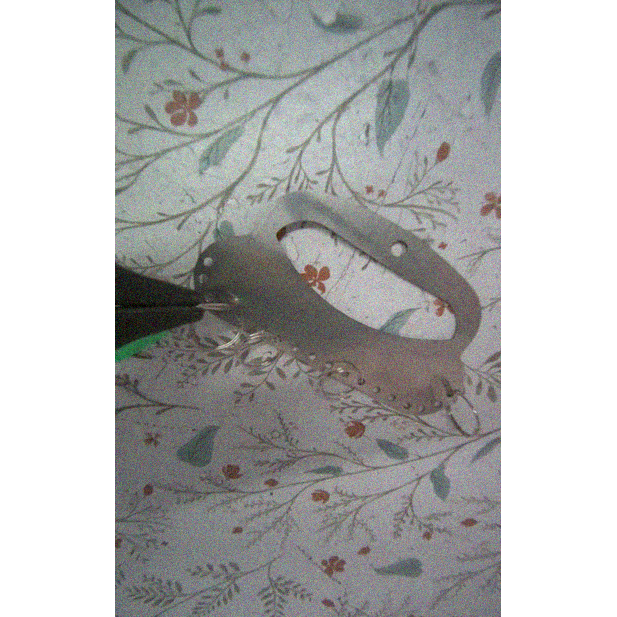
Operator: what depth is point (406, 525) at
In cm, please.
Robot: approximately 14.6 cm
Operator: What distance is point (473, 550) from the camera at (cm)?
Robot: approximately 15.1 cm
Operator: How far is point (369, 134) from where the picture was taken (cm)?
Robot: approximately 10.1 cm
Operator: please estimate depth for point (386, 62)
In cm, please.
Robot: approximately 9.6 cm
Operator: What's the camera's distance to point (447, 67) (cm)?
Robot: approximately 9.7 cm
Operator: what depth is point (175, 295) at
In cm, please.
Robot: approximately 7.6 cm
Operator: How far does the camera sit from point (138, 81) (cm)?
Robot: approximately 9.6 cm
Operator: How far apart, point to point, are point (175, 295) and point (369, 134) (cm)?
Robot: approximately 10.7 cm
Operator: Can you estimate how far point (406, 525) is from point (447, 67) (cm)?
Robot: approximately 26.1 cm
